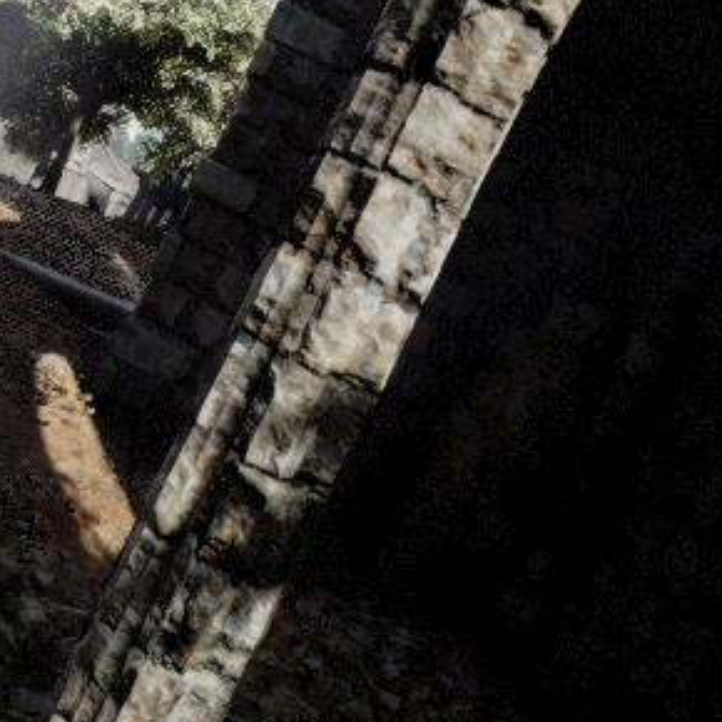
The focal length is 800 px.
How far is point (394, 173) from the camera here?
2498 mm

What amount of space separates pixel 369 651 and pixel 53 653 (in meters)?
2.19

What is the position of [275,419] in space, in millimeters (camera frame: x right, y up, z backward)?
(-277, -173, -2507)

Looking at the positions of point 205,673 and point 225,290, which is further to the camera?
point 225,290

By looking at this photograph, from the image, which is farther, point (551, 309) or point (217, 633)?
point (551, 309)

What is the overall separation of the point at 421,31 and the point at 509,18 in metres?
0.27

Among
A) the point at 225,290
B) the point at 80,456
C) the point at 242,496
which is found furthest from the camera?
the point at 225,290

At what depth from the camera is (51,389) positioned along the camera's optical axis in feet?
21.1

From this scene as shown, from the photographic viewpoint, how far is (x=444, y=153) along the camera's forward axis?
256 cm

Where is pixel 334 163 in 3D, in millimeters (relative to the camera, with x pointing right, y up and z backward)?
(-92, 666, -2605)

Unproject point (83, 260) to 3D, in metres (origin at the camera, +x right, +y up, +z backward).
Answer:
(-4.19, 1.53, -11.52)

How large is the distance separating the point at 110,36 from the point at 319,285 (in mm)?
15371

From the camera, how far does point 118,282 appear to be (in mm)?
12440

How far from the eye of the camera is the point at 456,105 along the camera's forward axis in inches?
98.0

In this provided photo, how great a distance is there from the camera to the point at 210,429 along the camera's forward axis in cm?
260

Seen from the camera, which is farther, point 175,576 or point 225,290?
point 225,290

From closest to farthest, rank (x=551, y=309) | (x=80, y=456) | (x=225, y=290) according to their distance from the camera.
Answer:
(x=80, y=456), (x=551, y=309), (x=225, y=290)

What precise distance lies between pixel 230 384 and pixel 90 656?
3.24ft

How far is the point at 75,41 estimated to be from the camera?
56.0 feet

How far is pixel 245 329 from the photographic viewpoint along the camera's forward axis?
8.58 ft

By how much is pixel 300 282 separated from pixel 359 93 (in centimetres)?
66

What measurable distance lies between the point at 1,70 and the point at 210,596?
73.0 ft

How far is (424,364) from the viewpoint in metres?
7.61
